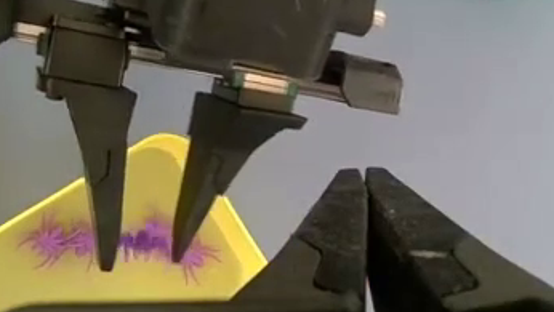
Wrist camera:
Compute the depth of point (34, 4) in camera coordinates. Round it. 0.17 m
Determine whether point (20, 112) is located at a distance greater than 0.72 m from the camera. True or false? false
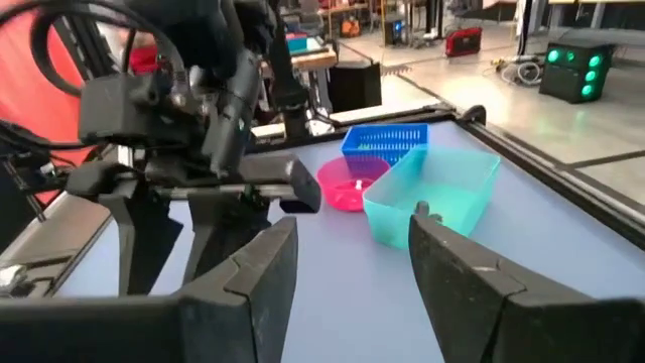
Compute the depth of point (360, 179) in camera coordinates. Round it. 0.58 m
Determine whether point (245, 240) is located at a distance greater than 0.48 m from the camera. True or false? false
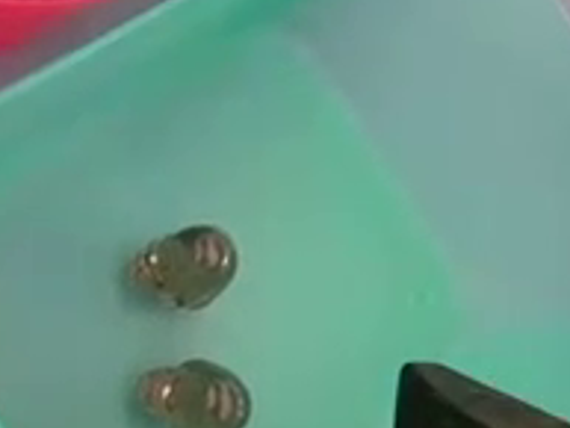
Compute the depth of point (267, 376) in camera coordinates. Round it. 0.25 m
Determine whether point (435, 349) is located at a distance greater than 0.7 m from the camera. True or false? false
